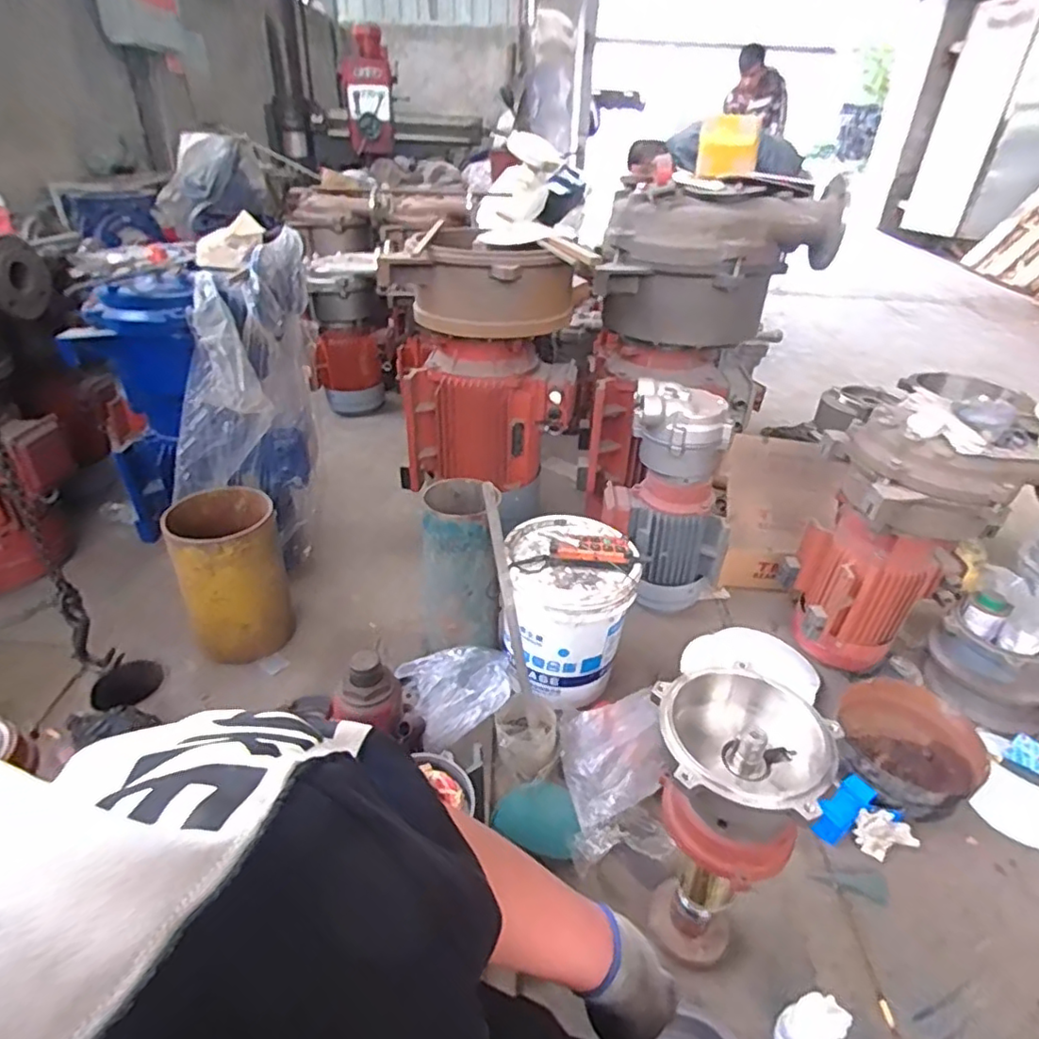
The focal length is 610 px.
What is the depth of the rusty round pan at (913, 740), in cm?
115.6
